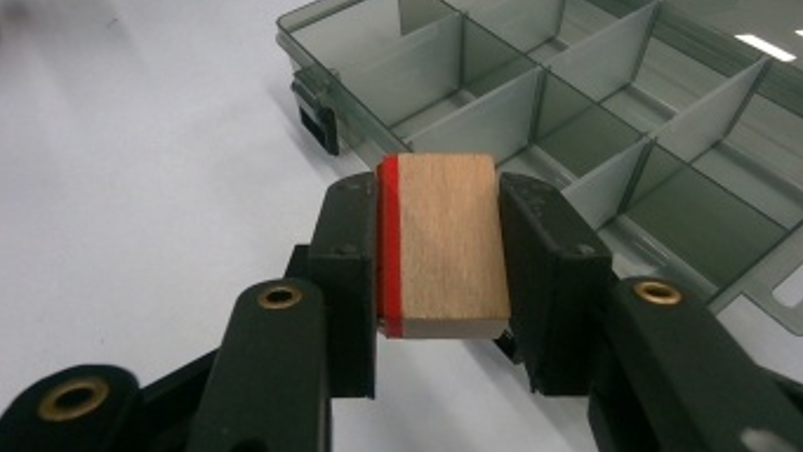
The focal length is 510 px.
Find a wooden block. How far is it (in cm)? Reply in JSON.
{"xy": [441, 269], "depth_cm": 9.5}
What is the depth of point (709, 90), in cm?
20.9
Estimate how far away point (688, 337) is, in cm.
6.2
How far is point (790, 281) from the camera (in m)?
0.177
